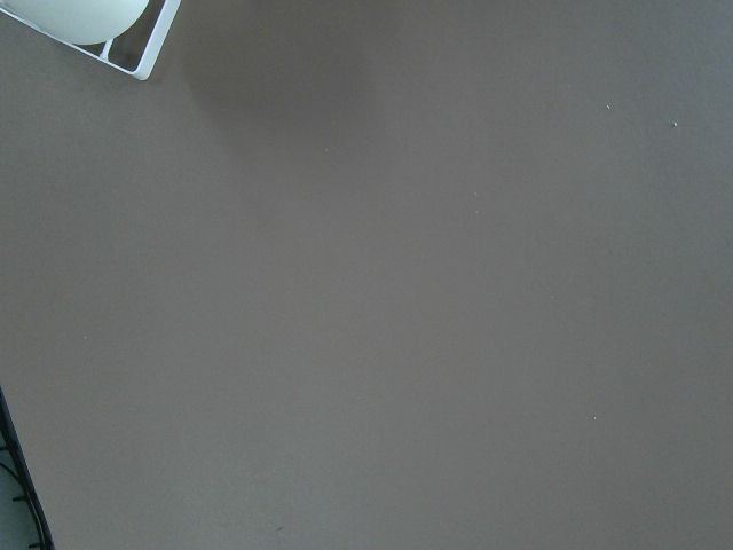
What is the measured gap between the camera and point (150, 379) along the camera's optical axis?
1.192 feet

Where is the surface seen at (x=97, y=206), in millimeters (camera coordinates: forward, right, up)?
(357, -180, 48)

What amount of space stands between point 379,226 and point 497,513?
0.205 metres

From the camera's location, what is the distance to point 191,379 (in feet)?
1.185

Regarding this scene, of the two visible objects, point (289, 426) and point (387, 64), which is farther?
point (289, 426)

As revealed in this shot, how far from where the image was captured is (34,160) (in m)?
0.358

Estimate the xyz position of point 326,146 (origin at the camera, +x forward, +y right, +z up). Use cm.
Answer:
(34.2, -2.6, 8.5)

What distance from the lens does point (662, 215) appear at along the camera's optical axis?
33.0 cm

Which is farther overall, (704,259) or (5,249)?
(5,249)

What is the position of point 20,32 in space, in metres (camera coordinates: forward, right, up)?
(0.352, -0.231, 0.164)

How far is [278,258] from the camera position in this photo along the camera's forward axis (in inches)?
13.79

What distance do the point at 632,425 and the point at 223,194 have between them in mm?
304

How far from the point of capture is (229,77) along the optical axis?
34.4 centimetres

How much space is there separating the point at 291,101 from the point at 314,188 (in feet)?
0.188

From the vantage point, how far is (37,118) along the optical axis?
1.168 ft

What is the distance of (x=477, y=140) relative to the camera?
335mm

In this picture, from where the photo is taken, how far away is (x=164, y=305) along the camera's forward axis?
0.359 meters

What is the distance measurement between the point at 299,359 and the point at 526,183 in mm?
185

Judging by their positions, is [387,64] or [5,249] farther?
[5,249]

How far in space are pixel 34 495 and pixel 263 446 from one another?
17.4 cm

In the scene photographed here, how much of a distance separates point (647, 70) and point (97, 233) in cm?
36.7
